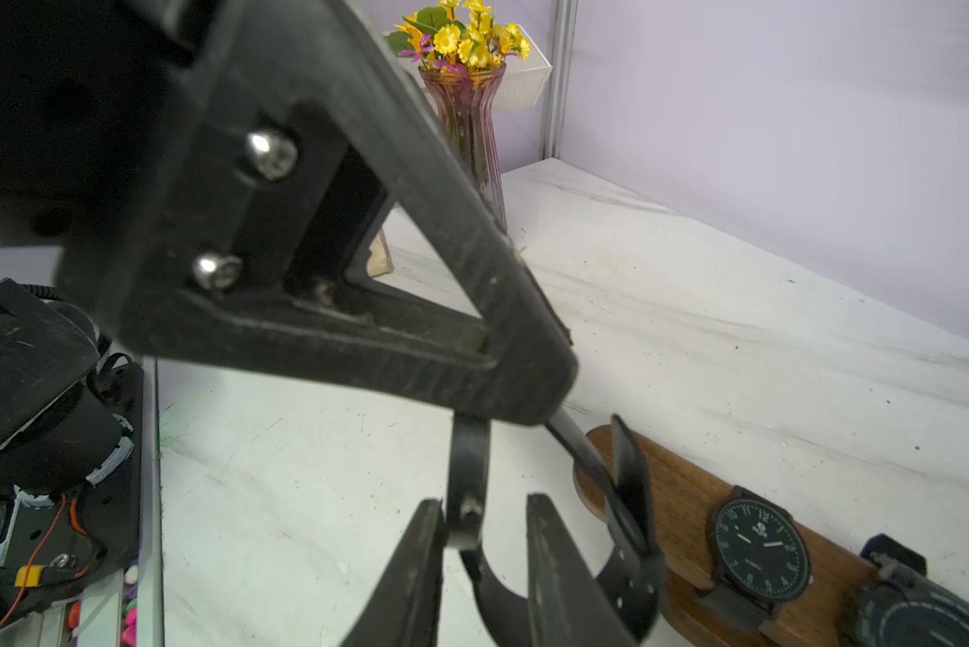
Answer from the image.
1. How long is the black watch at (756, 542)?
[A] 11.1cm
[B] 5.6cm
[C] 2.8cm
[B]
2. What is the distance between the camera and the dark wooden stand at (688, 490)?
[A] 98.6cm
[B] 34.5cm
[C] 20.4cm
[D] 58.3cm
[C]
